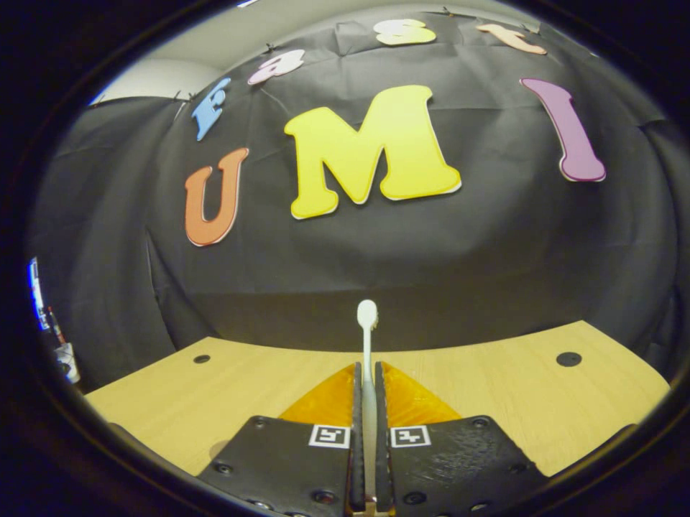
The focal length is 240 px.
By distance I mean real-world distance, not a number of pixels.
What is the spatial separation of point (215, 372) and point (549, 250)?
30.98 inches

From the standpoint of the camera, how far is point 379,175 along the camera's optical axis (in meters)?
0.41

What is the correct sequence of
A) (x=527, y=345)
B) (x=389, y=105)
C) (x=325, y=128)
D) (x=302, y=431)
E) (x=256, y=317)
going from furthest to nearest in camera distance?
(x=256, y=317), (x=325, y=128), (x=389, y=105), (x=527, y=345), (x=302, y=431)

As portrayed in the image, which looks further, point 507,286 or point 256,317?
point 256,317

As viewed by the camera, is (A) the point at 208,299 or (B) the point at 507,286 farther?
(A) the point at 208,299

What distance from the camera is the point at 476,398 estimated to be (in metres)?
0.25

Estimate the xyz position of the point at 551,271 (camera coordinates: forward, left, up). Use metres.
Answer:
(0.308, -0.393, -0.024)

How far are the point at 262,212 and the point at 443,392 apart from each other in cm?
55.7

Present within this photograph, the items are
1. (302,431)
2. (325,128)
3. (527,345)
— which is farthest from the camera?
(325,128)

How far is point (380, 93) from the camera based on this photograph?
0.39m

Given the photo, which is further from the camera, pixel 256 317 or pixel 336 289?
pixel 256 317

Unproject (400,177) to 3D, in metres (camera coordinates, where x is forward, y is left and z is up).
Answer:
(0.393, -0.099, 0.172)

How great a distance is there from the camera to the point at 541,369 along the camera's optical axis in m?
0.24

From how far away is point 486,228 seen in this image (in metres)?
0.34

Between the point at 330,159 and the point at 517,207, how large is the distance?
383 millimetres

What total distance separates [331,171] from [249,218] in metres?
0.24

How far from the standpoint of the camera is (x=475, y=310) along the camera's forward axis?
38.2cm

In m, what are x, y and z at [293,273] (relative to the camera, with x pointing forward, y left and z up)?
(0.486, 0.111, -0.037)

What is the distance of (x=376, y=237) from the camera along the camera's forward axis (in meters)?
0.42

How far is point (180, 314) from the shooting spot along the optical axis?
670 mm

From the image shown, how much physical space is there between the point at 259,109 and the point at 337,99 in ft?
0.90

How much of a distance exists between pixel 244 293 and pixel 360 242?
33.2 centimetres

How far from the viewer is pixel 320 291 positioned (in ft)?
1.54
